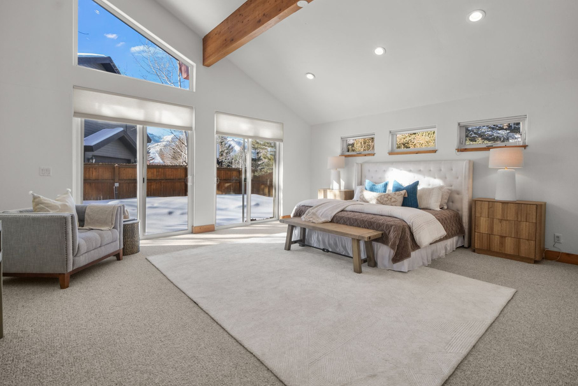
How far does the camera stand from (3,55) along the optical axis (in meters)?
3.45

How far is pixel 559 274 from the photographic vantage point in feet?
10.8

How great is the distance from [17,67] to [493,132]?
6.34 m

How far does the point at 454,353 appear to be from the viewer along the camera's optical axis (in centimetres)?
181

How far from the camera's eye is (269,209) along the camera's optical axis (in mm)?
6615

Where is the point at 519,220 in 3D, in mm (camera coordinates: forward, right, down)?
(3728, 2872, 340)

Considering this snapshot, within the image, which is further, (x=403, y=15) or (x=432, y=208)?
(x=432, y=208)

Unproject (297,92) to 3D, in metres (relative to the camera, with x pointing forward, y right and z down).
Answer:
(5.96, 0.17, -2.01)

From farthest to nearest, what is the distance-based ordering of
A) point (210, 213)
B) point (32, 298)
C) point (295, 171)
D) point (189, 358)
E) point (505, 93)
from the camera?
point (295, 171) → point (210, 213) → point (505, 93) → point (32, 298) → point (189, 358)

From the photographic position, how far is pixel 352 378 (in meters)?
1.58

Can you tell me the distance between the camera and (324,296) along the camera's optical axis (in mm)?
2625

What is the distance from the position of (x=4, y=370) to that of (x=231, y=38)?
4296mm

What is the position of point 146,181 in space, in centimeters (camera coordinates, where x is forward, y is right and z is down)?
(473, -225, -18)

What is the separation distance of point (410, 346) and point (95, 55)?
5.09m

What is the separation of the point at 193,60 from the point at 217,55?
592mm

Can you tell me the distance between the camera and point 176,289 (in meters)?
2.77

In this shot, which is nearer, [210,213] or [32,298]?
[32,298]

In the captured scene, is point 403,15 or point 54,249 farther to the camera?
point 403,15

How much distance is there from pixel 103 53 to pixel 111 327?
394 cm

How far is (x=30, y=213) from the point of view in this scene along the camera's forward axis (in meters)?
2.81

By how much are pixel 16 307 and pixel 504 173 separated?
17.4 ft

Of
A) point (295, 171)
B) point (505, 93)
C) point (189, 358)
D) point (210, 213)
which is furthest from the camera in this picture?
point (295, 171)

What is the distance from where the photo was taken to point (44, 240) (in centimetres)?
270
